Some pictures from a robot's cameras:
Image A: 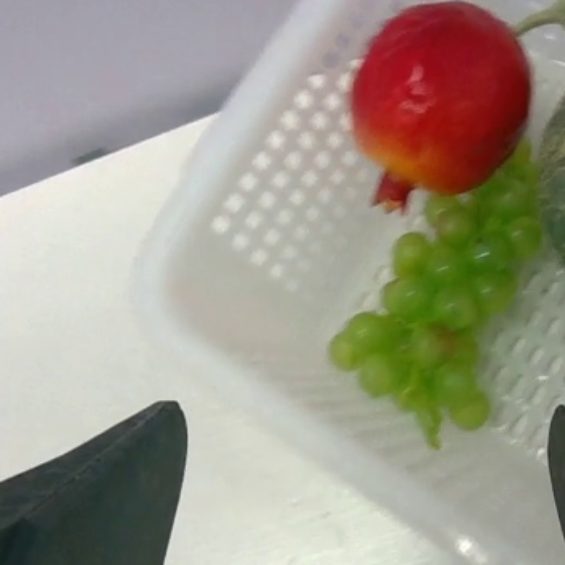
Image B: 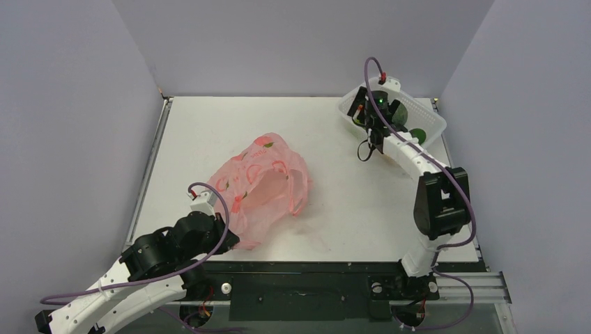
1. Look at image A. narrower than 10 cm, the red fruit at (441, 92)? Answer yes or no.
yes
